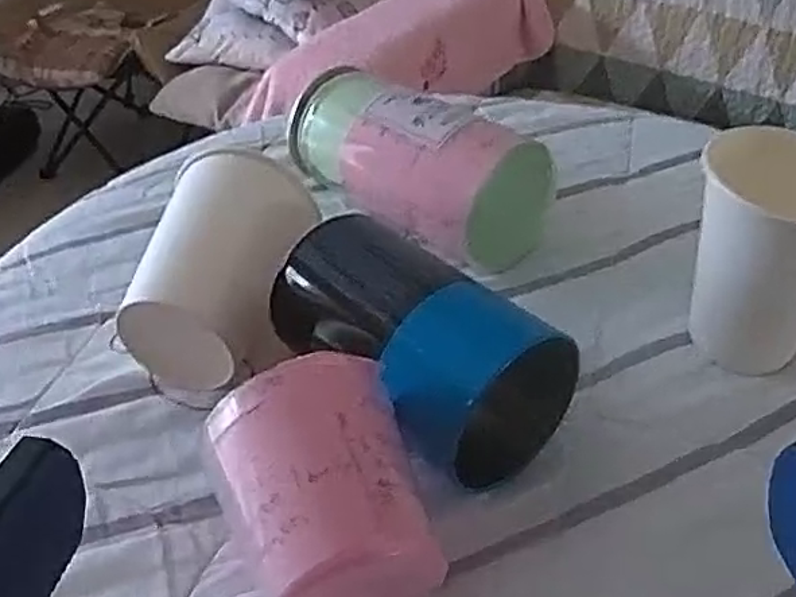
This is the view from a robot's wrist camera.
If the two objects were actually the same size, which would look bigger in the image, the pink cup at pixel [326, 511] or the white paper cup at pixel [212, 275]?
the pink cup
A horizontal line sweeps up the photo from the bottom edge. Which of the pink cup at pixel [326, 511] or the white paper cup at pixel [212, 275] does it touch first?
the pink cup
Cropping away the half of the image without the white paper cup at pixel [212, 275], which half would be kept, right or left?
left
